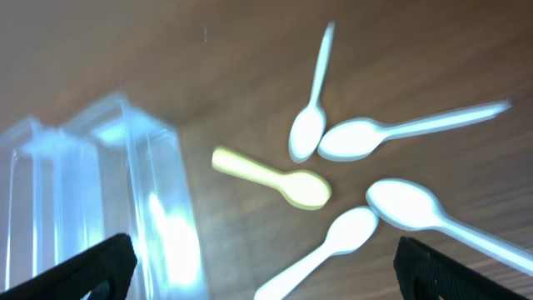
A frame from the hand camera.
Which way the yellow spoon @ (304, 187) moves to reach the pale handle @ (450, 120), left or right in the image: right.
Relative to the yellow spoon @ (304, 187), the white spoon @ (352, 228) is, in the camera's directions, 5 cm to the right, 4 cm down and 2 cm back.
Sliding the white spoon @ (352, 228) over to the pale handle would move it in the image in this vertical direction: up.
